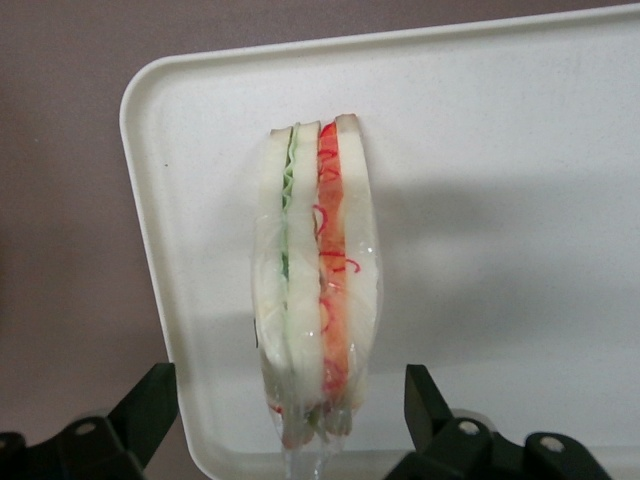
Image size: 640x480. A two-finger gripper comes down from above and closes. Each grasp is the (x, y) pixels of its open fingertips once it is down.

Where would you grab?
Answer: [[228, 289], [394, 324]]

